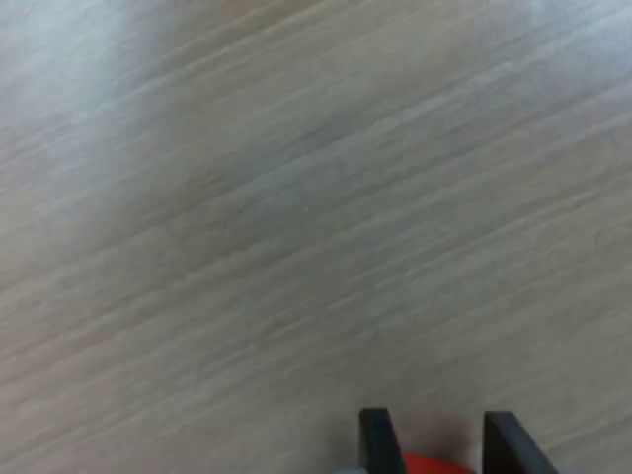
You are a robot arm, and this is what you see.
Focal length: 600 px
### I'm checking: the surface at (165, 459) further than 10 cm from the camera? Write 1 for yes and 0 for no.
1

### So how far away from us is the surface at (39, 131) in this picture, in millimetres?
172 mm

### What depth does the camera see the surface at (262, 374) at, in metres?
0.175 m

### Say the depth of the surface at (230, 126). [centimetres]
17.1 cm

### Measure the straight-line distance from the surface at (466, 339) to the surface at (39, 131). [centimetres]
13.4 cm

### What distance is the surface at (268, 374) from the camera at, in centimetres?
17.4 cm

